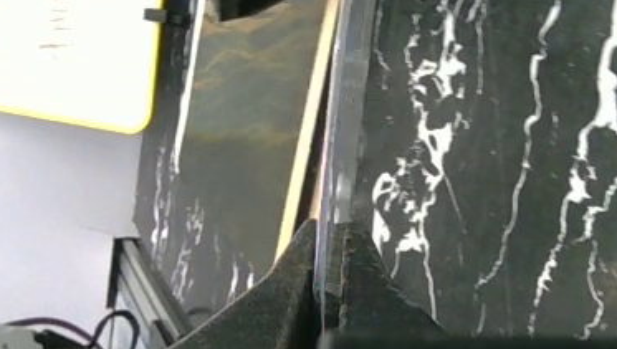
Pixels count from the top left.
- shallower of the spot at (444, 133) and the spot at (73, 32): spot at (444, 133)
- farther one between the spot at (503, 96) and the spot at (386, 240): spot at (386, 240)
- greater camera distance (the spot at (551, 313), the spot at (265, 186)): spot at (265, 186)
- the spot at (609, 258) depth (from camera) (centimetres): 24
